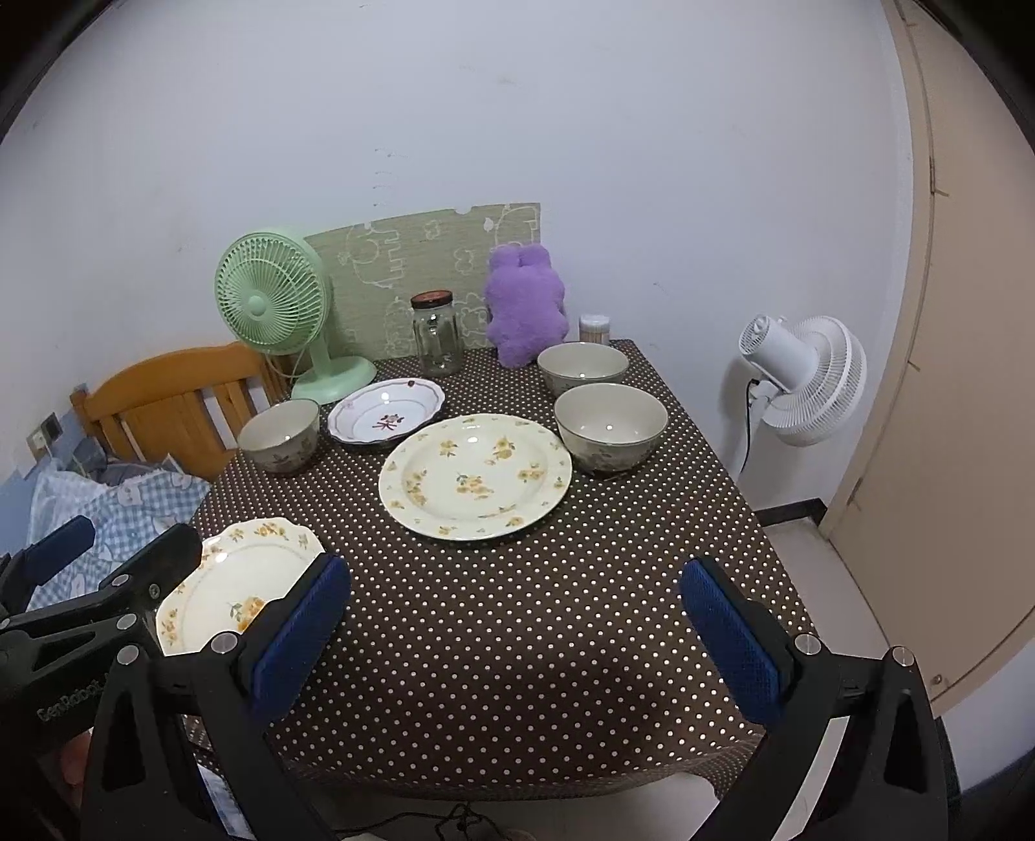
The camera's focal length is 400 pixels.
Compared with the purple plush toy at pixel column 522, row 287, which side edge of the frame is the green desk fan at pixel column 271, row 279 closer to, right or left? left
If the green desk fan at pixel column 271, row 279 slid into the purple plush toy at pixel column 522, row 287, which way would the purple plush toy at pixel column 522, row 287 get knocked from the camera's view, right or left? right
